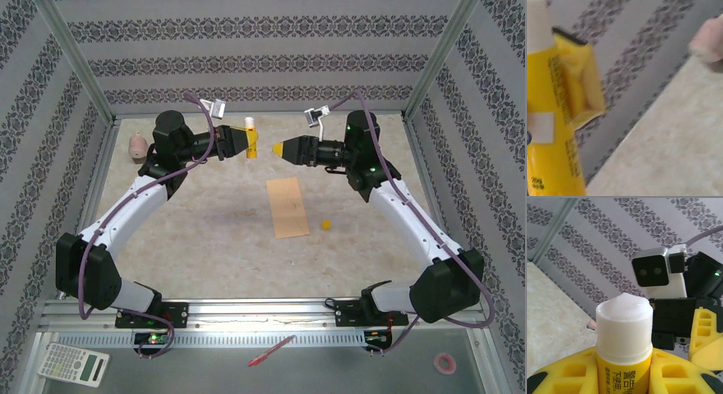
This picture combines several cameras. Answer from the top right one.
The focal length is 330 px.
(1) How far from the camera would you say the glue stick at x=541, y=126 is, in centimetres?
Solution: Approximately 12.1 centimetres.
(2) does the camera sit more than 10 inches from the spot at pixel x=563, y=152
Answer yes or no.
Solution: No
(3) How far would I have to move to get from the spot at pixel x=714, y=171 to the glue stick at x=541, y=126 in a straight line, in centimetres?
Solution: I'd say 45.8 centimetres.
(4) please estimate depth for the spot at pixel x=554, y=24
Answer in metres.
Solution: Roughly 0.718 metres.
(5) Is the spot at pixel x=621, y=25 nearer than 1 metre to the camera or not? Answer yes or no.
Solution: Yes
